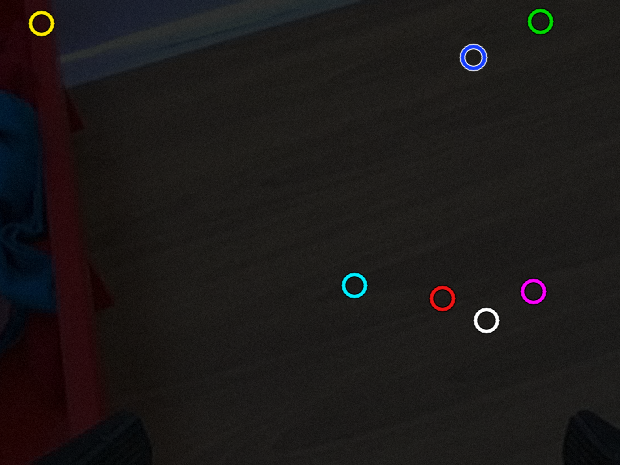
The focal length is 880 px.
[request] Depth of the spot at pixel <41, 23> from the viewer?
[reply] Approximately 538 mm
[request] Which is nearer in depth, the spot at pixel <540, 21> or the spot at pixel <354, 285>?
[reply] The spot at pixel <354, 285>
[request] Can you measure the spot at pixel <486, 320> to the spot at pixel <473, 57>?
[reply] Approximately 205 mm
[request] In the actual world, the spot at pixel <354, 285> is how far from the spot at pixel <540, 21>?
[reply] Approximately 241 mm
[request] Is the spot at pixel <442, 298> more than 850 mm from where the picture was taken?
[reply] No
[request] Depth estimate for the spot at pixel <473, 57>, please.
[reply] Approximately 579 mm
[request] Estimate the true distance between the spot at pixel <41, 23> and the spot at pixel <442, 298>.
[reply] Approximately 283 mm
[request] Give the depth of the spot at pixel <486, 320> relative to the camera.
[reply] Approximately 452 mm
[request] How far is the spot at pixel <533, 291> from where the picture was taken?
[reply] Approximately 458 mm
